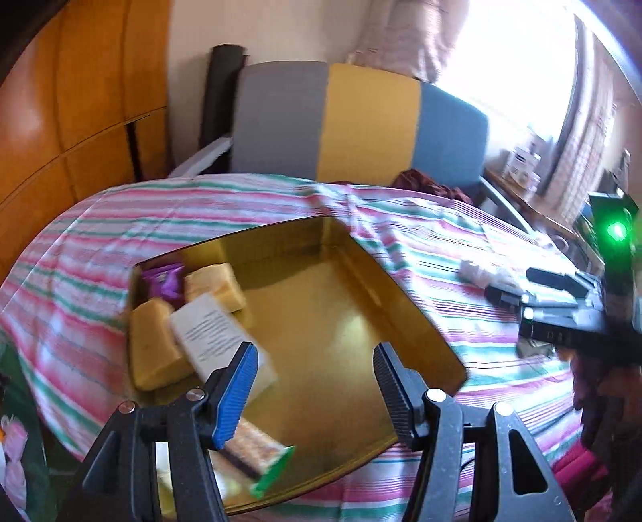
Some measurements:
Between point (289,247) and point (283,414), the object deeper in the scene is point (289,247).
Of the two, point (238,102) and point (504,192), the one nearest the camera is point (238,102).
Measured from the camera, the chair at (361,120) is 808 mm away.
Between point (488,130) and point (116,379), the one more in the foreground is point (116,379).
